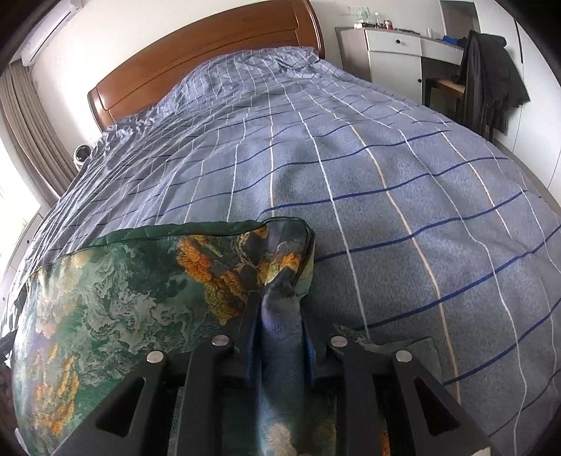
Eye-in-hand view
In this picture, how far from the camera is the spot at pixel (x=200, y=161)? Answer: 290 millimeters
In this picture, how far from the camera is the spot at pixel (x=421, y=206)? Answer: 135 millimeters
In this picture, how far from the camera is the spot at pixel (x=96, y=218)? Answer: 299 millimeters
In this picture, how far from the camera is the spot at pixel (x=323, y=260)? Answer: 141 millimeters
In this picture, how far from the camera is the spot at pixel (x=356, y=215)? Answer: 152 millimeters
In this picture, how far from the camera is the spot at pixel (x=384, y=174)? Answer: 163 millimeters
